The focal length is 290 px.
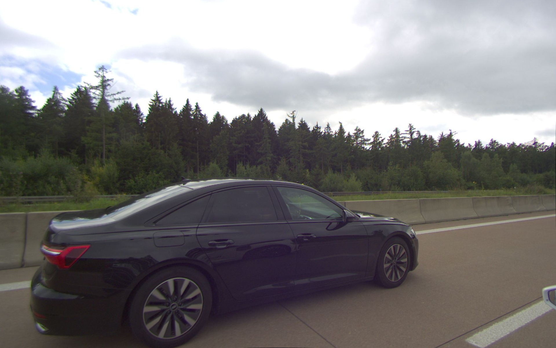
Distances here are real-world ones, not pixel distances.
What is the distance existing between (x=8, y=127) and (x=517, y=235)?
3767 inches

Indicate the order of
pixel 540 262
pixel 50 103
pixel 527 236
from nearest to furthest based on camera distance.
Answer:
pixel 540 262
pixel 527 236
pixel 50 103

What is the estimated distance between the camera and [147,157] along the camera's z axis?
3928 centimetres

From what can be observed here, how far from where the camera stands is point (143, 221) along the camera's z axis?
3189mm

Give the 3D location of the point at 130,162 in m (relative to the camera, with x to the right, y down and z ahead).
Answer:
(-19.43, -1.71, 37.00)

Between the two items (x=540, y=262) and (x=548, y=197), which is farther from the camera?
(x=548, y=197)

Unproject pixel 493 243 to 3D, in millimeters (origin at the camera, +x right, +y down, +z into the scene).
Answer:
(4957, 1499, 6641)

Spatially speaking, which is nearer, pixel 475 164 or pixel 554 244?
pixel 554 244

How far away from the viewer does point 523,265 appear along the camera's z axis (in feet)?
16.4

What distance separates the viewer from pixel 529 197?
14833 mm

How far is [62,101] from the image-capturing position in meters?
78.5

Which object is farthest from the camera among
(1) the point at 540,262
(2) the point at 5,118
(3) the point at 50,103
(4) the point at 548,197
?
(3) the point at 50,103

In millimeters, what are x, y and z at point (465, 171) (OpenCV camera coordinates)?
(51107, -1258, 78561)

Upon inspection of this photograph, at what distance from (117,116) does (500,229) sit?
3538 inches

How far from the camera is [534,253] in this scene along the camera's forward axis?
5839 millimetres

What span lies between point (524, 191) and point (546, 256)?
40.4ft

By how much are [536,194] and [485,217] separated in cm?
734

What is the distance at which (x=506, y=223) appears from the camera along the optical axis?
9557 mm

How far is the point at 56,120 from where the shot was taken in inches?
3022

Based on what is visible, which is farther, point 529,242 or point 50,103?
point 50,103

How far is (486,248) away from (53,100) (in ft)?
318

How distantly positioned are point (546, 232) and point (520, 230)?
0.57 metres

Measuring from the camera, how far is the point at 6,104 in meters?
66.8
